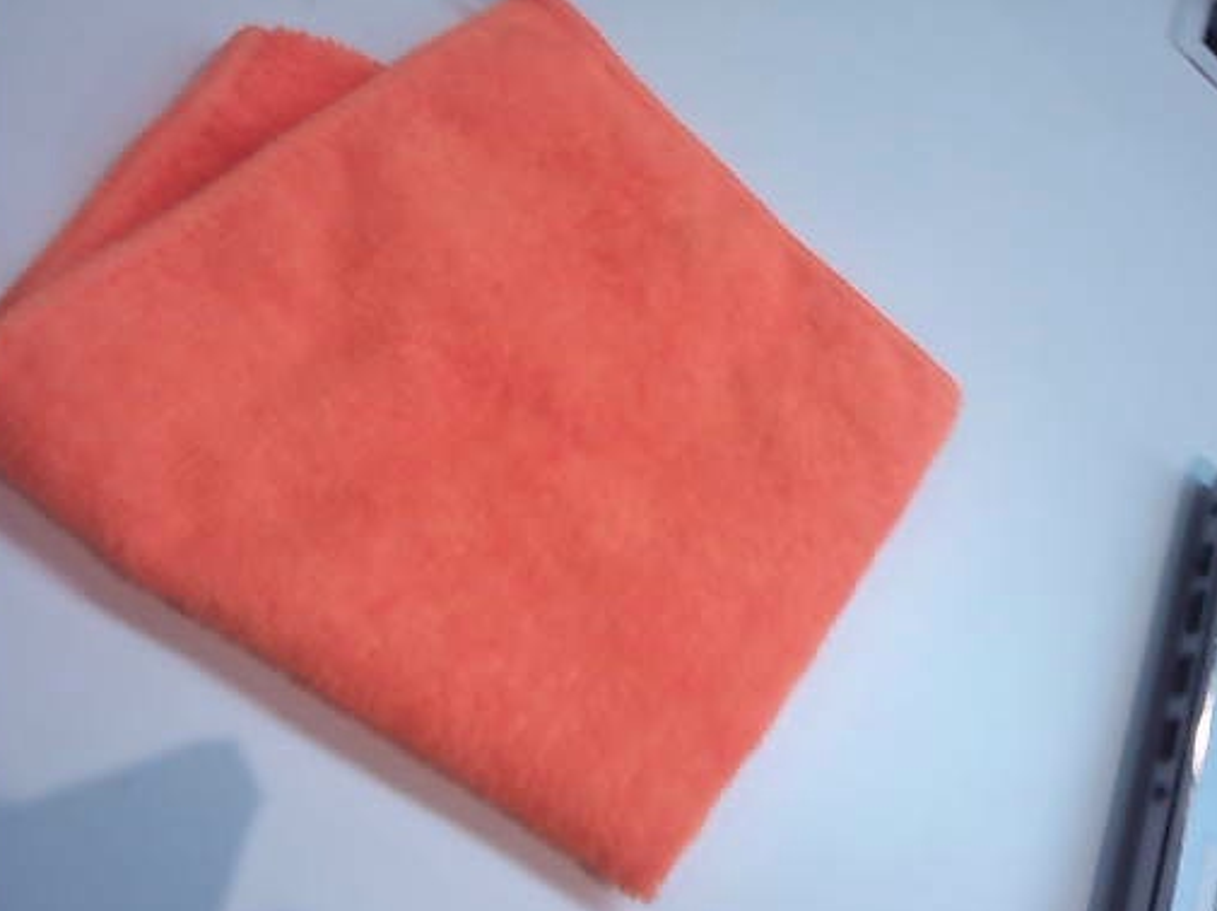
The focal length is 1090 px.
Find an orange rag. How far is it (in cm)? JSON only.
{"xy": [420, 367], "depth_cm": 21.8}
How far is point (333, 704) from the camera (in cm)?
20.3
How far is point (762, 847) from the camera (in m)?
0.24
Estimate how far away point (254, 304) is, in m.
0.20
